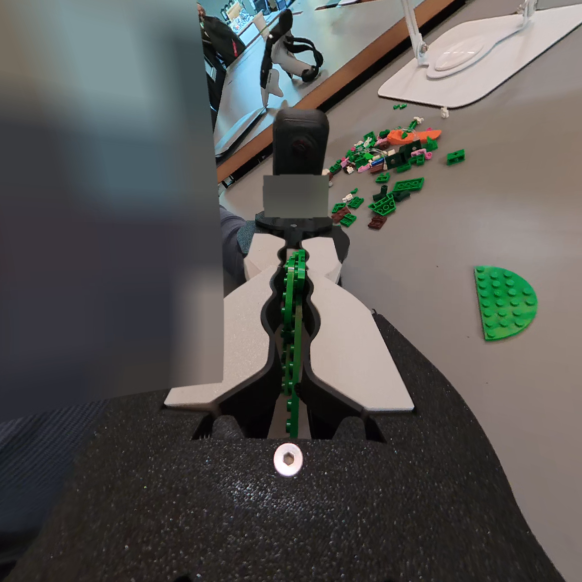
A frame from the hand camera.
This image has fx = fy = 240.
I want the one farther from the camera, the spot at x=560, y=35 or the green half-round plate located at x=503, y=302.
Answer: the spot at x=560, y=35
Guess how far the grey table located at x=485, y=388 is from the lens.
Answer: 162 mm
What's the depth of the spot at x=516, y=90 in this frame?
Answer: 281 mm
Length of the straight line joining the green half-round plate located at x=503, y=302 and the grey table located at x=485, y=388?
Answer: 65 mm
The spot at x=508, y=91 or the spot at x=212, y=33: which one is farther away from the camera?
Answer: the spot at x=212, y=33
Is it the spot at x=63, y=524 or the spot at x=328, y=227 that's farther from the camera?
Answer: the spot at x=328, y=227
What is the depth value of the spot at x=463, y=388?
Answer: 168 mm
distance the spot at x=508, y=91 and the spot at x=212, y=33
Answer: 3180 mm
